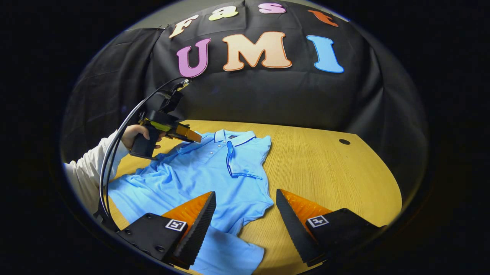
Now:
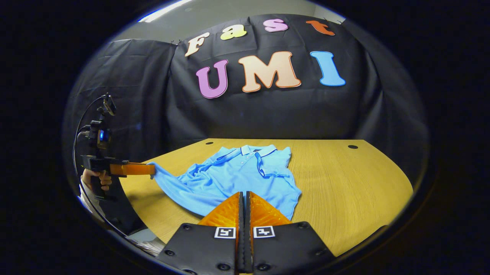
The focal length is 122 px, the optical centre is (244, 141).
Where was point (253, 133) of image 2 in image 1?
[232, 116]
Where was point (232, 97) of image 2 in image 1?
[211, 77]
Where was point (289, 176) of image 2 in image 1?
[262, 178]
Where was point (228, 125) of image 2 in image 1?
[206, 106]
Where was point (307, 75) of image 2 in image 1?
[300, 57]
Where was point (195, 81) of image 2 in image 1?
[175, 61]
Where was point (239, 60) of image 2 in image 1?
[224, 38]
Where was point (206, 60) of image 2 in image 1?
[189, 39]
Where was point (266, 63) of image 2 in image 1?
[254, 42]
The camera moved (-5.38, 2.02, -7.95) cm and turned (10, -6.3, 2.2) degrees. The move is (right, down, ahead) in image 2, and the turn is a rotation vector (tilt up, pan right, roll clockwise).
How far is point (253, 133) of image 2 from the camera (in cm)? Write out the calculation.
Same point in image 1: (232, 116)
Lens distortion: small
With the camera's turn undone = (232, 116) rotated by (-10, 6.3, -2.2) degrees = (245, 138)
Disparity in x = 245 − 253 = -8 px, too small to triangulate
Depth ≈ 80.4 cm
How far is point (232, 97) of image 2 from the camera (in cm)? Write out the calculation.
Same point in image 1: (211, 77)
Lens distortion: too large to triangulate
Depth ≈ 77.0 cm
